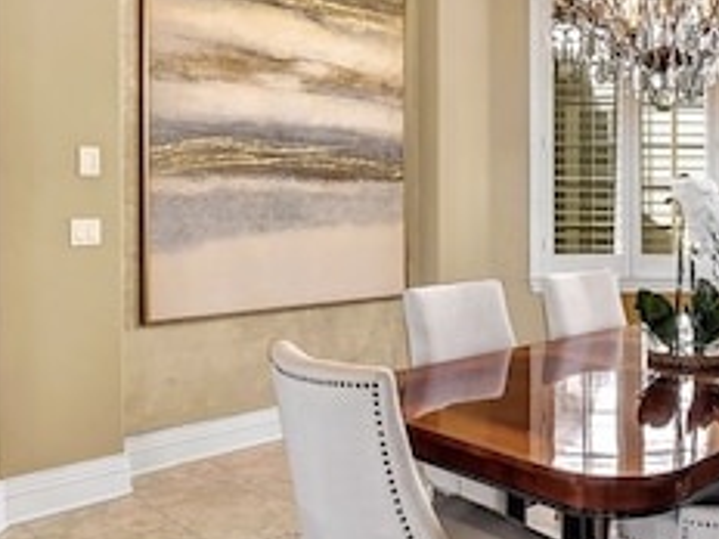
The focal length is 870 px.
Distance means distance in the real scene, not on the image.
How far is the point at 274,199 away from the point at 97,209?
106 centimetres

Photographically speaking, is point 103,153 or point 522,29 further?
point 522,29

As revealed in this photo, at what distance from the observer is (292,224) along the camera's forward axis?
4.87 m

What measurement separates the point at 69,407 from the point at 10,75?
137 centimetres

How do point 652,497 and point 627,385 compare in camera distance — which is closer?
point 652,497

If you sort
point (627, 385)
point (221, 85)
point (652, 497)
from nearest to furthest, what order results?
1. point (652, 497)
2. point (627, 385)
3. point (221, 85)

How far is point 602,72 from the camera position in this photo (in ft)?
11.0

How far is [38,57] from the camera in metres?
3.77

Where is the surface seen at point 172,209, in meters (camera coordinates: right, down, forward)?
(-0.86, -0.31, 4.45)

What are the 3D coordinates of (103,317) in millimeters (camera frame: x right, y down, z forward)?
(-1031, 183, 4001)

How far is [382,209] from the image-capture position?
522cm

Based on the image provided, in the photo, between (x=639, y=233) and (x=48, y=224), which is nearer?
(x=48, y=224)

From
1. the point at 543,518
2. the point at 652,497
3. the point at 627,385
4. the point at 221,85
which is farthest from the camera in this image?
the point at 221,85

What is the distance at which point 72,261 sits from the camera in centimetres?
392

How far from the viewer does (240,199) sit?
4.68 m

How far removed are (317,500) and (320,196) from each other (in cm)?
326

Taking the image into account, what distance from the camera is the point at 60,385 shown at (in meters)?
3.94

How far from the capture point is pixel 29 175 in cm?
380

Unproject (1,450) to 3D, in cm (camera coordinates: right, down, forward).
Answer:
(-135, 69, 384)

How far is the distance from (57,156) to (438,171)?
82.2 inches

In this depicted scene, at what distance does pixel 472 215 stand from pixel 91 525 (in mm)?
2595

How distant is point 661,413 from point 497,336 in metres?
1.12

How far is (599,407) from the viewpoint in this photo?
2.26 meters
